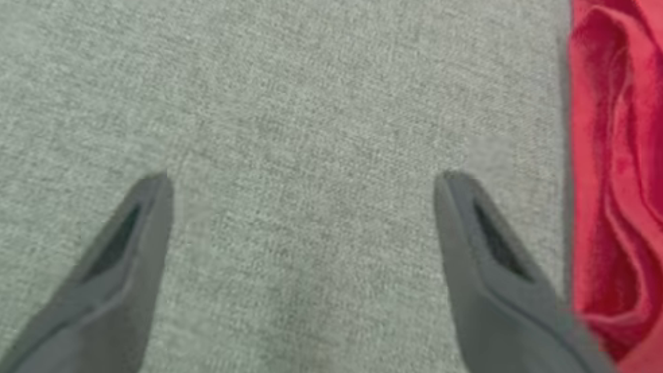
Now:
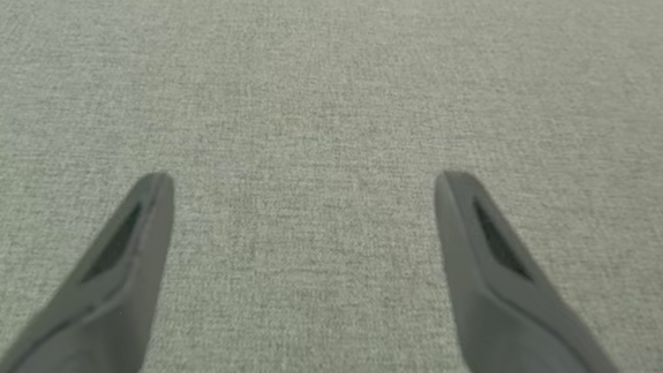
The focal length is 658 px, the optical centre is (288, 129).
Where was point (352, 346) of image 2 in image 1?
[501, 148]
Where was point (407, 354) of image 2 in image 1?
[551, 173]
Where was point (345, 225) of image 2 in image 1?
[505, 43]
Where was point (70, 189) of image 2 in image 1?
out of view
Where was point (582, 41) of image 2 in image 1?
out of view
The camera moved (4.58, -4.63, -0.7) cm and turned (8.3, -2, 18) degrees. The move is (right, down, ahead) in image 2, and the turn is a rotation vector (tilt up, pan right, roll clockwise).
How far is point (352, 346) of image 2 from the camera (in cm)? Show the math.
Same point in image 1: (501, 148)
Lens distortion: small
With the camera's turn undone = (501, 148) rotated by (-8.3, 2, -18) degrees = (538, 171)
Shift in x = 538 - 352 = 186 px
Pixels from centre = 538 - 288 = 250 px
Depth = (focal length * move right - pixels from centre * move ahead) / shift = (658 * 4.58 - 250 * (-0.7)) / 186 = (3013.64 - (-175)) / 186 = 3188.64 / 186 = 17.1 cm
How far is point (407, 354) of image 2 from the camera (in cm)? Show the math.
Same point in image 1: (551, 173)
Lens distortion: small
With the camera's turn undone = (551, 173) rotated by (-8.3, 2, -18) degrees = (597, 180)
Shift in x = 597 - 407 = 190 px
Pixels from centre = 597 - 288 = 309 px
Depth = (focal length * move right - pixels from centre * move ahead) / shift = (658 * 4.58 - 309 * (-0.7)) / 190 = (3013.64 - (-216.3)) / 190 = 3229.94 / 190 = 17.0 cm
